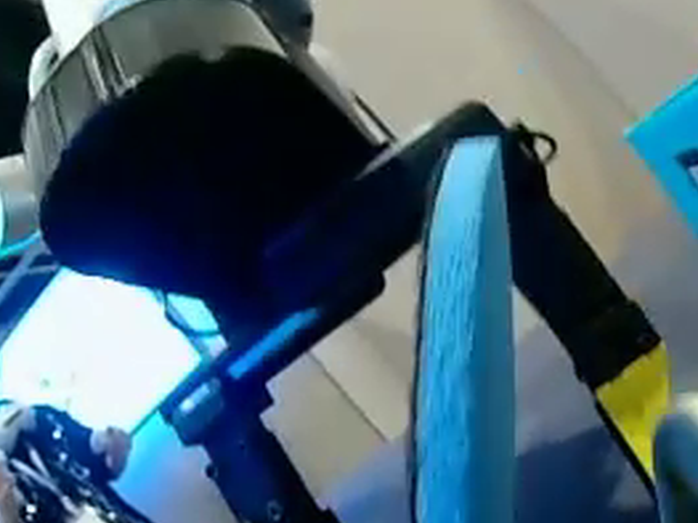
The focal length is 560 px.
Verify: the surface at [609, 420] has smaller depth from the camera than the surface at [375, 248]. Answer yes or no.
Yes.
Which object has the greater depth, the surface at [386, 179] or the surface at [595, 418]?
The surface at [595, 418].
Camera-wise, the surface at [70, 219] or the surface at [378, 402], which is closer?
The surface at [70, 219].
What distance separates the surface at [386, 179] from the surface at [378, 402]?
169.7 centimeters.
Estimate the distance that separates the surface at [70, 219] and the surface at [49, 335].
219.7 centimeters.
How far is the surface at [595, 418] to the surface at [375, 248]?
30.9 centimeters.
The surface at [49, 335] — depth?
197.0 centimeters.
